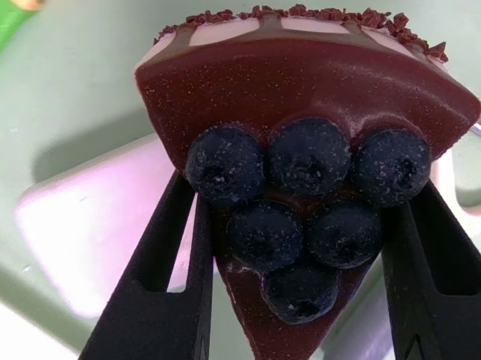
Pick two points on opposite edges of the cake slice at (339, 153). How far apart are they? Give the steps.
Physical size ≈ 5.2 cm
Edge pixels: (215, 207), (473, 95)
Size in pixels = √((473 − 215)² + (207 − 95)²) = 281 px
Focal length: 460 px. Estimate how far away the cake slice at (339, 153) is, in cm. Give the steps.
Distance = focal length × physical size / size in pixels = 460 × 5.2 / 281 = 8.5 cm
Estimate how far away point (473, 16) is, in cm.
18.5
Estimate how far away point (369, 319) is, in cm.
20.7
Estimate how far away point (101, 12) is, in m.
0.18
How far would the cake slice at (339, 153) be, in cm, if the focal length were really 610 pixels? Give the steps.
Distance = focal length × physical size / size in pixels = 610 × 5.2 / 281 = 11.3 cm
